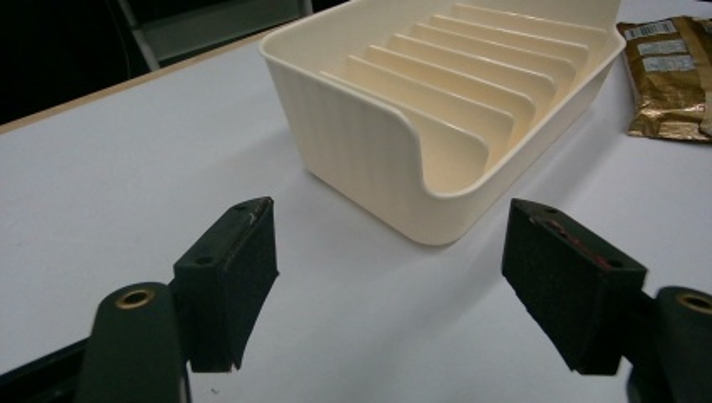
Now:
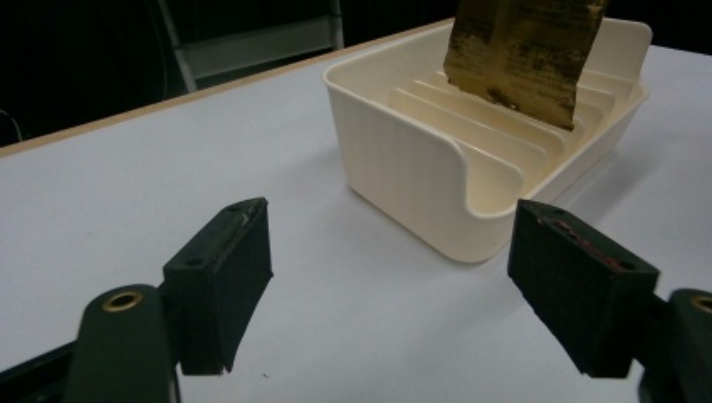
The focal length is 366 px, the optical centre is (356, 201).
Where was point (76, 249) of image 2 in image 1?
[4, 264]
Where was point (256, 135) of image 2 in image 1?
[207, 119]
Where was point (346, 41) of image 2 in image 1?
[315, 8]
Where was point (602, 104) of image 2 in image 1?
[573, 59]
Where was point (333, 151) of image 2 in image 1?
[290, 131]
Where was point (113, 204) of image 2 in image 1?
[48, 208]
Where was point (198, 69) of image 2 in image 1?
[161, 50]
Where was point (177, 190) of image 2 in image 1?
[119, 187]
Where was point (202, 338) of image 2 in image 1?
on the gripper
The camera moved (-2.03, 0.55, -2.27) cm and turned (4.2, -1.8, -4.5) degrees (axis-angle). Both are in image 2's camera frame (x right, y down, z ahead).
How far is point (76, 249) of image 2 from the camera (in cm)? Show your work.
Match in image 1: (4, 264)
Lens distortion: small
Corrected for the turn = (4, 264) rotated by (-4.2, 1.8, 4.5) degrees = (17, 263)
Parallax in x = 17 - 76 = -59 px
Pixels from centre = 17 - 356 = -339 px
Depth = (focal length × move right - pixels from centre × move ahead) / parallax = (366 × (-2.03) - (-339) × (-2.27)) / (-59) = (-742.98 - 769.53) / (-59) = -1512.51 / (-59) = 25.6 cm
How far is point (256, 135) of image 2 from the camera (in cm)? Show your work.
Match in image 1: (207, 119)
Lens distortion: small
Corrected for the turn = (207, 119) rotated by (-4.2, 1.8, 4.5) degrees = (228, 137)
Parallax in x = 228 - 256 = -28 px
Pixels from centre = 228 - 356 = -128 px
Depth = (focal length × move right - pixels from centre × move ahead) / parallax = (366 × (-2.03) - (-128) × (-2.27)) / (-28) = (-742.98 - 290.56) / (-28) = -1033.54 / (-28) = 36.9 cm
